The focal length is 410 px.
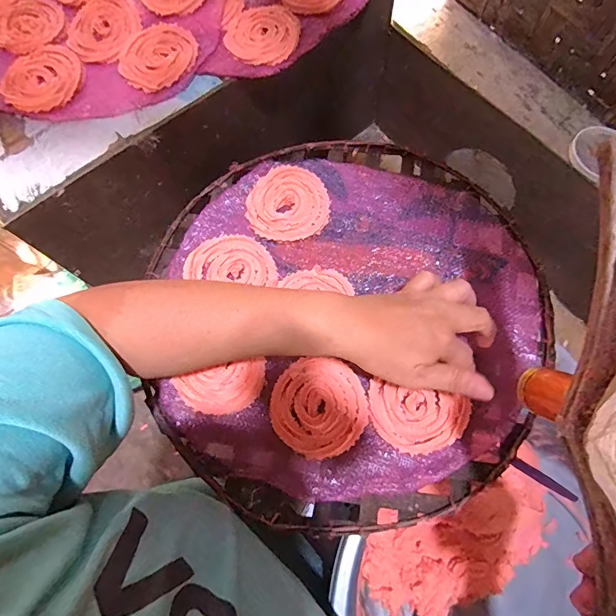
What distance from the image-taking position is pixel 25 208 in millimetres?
409

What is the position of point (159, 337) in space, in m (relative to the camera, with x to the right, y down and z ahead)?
(-0.102, 0.020, 0.284)

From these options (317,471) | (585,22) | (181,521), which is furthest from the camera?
(585,22)

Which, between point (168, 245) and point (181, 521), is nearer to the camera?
point (181, 521)

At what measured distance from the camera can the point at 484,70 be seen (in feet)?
2.03

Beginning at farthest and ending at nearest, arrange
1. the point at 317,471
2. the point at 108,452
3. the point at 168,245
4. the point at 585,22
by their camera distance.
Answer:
the point at 585,22
the point at 168,245
the point at 317,471
the point at 108,452

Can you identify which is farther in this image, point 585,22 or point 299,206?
point 585,22

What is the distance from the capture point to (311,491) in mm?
341

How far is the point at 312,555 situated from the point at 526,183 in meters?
0.52

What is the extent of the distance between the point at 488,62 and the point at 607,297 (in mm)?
569

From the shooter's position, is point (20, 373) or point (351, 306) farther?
point (351, 306)

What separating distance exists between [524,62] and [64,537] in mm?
779

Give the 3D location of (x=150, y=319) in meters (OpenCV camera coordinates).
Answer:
(-0.108, 0.008, 0.282)

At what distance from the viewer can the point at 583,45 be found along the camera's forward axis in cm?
54.7

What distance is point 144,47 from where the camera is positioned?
1.492 ft

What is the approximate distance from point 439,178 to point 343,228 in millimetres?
119

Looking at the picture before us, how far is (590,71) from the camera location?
557 mm

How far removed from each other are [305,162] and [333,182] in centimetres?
4.0

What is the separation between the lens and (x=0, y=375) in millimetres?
224

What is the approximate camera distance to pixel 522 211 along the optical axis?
1.826ft

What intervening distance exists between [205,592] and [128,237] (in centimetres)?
41.0

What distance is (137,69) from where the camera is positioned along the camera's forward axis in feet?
1.48

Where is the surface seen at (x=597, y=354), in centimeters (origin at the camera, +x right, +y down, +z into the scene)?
(14.4, 2.3, 20.6)
